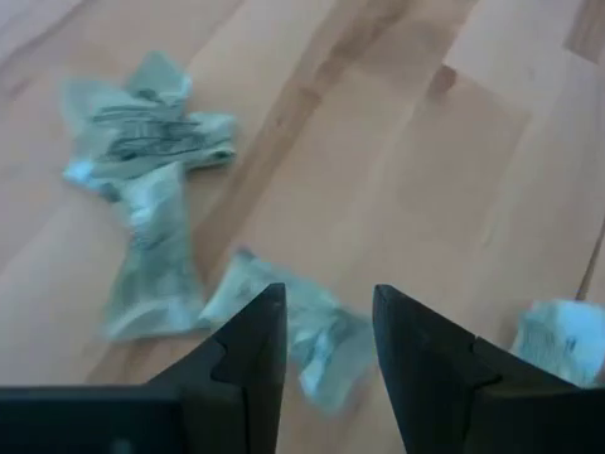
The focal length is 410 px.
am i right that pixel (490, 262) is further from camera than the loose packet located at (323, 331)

Yep

